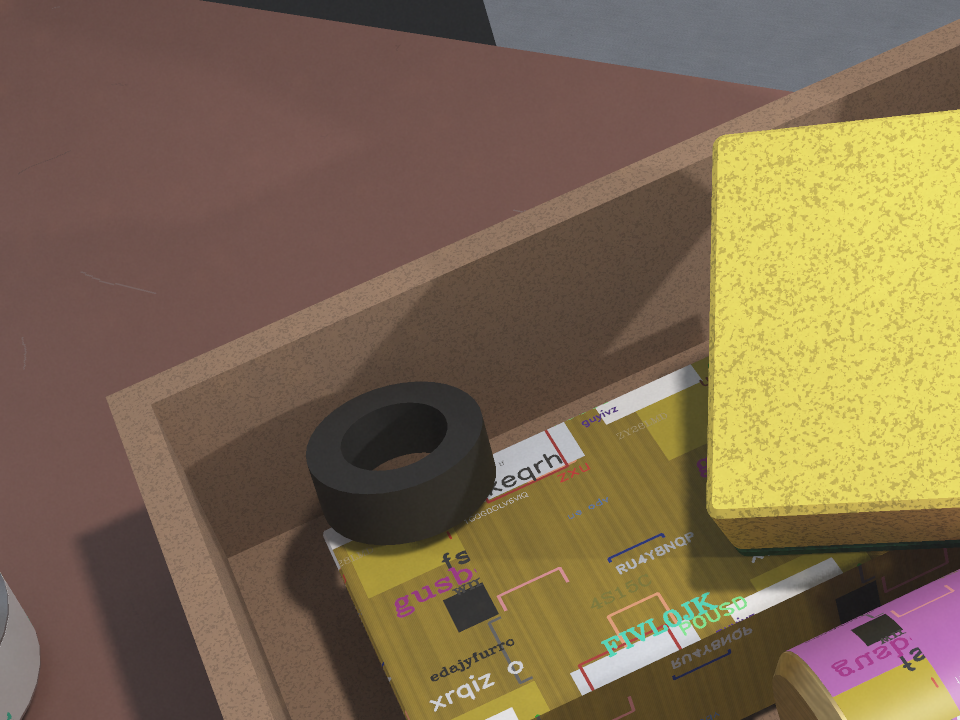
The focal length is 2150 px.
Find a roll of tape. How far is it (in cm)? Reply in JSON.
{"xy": [410, 489], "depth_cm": 60.3}
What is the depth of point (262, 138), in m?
0.85
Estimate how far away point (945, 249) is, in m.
0.56
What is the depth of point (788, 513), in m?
0.55
